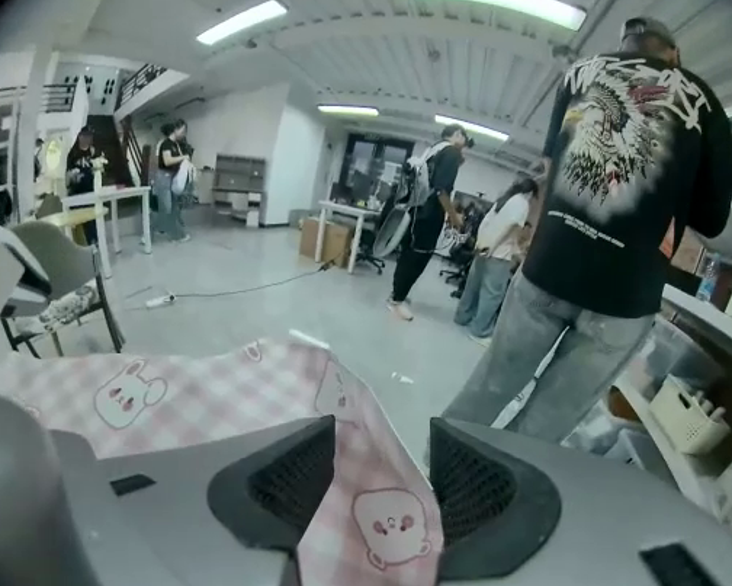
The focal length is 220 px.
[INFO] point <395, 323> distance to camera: 1.77 meters
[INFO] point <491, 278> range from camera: 1.69 meters
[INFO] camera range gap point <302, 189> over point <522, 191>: 3.08 meters
